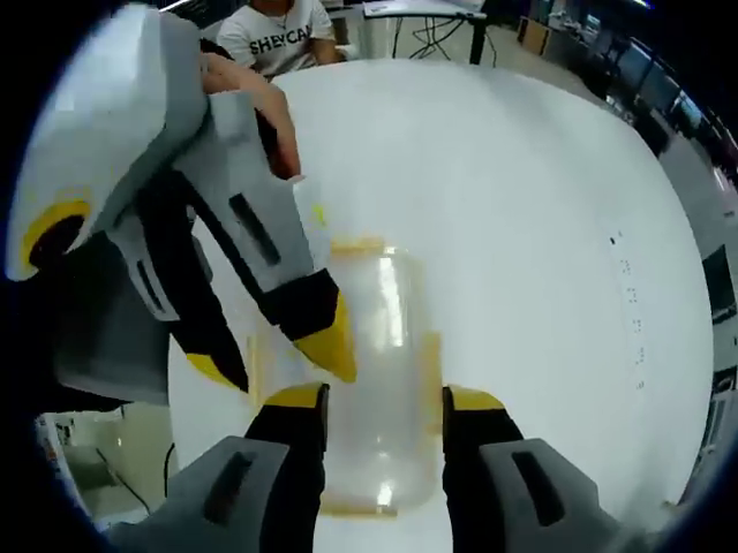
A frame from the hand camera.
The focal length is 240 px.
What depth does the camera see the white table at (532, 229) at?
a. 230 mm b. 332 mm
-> a.
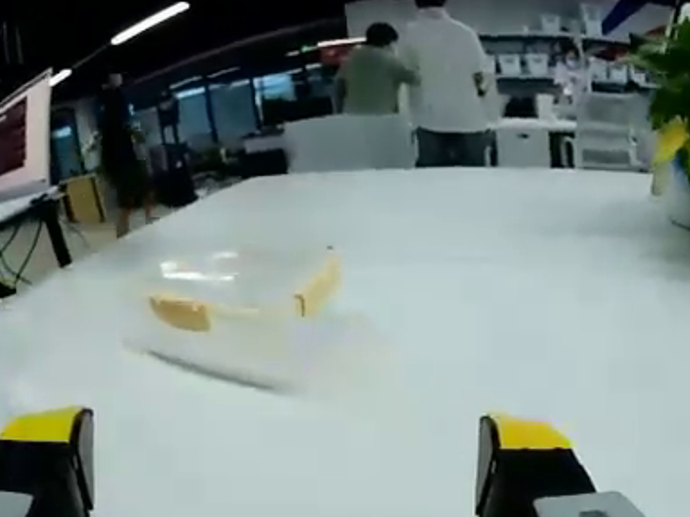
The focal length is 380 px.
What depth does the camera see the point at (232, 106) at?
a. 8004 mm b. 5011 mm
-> b.
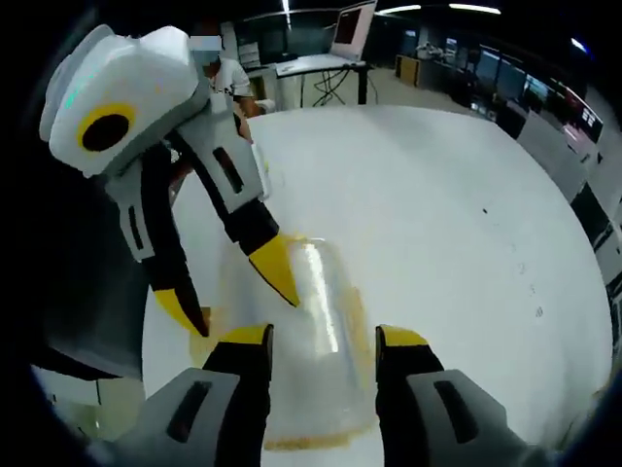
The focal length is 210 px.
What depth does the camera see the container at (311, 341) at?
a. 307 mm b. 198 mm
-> b.
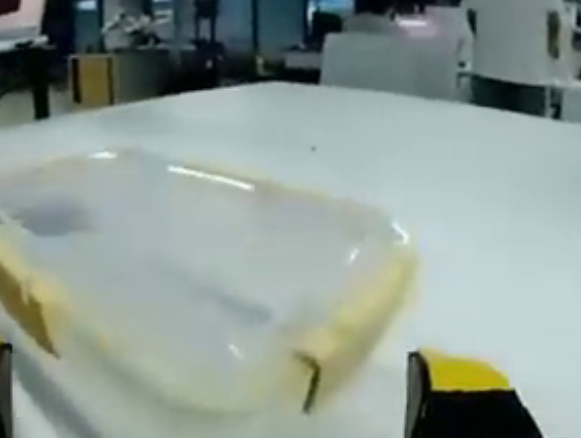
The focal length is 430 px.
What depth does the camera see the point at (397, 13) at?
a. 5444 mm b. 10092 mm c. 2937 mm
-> c.
